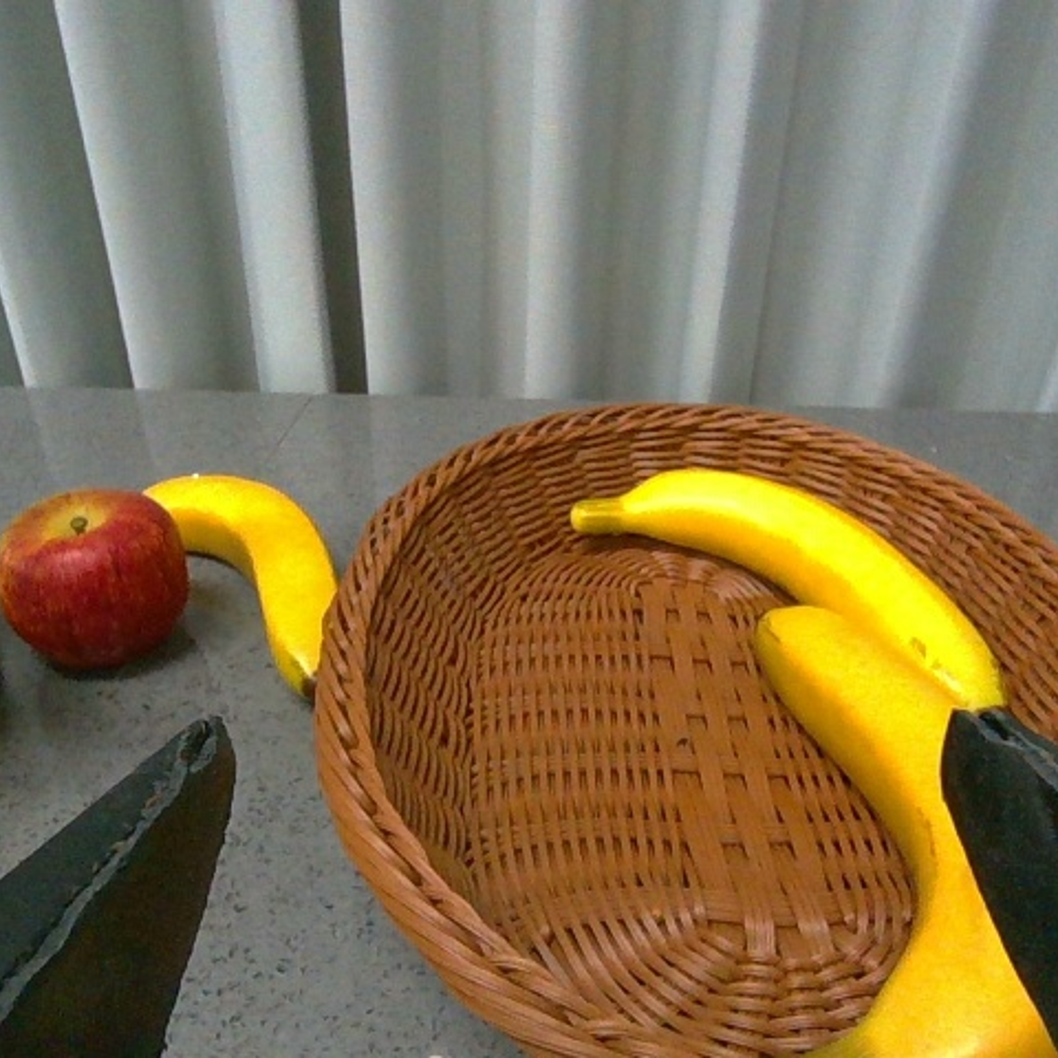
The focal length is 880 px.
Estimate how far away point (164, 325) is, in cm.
62.8
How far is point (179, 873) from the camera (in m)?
0.086
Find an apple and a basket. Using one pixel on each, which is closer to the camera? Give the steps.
Apple: at (89, 563), depth ~ 32.7 cm
Basket: at (574, 792), depth ~ 28.5 cm
Compare the depths: 28.5 < 32.7
Closer to the camera: basket
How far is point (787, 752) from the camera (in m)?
0.301
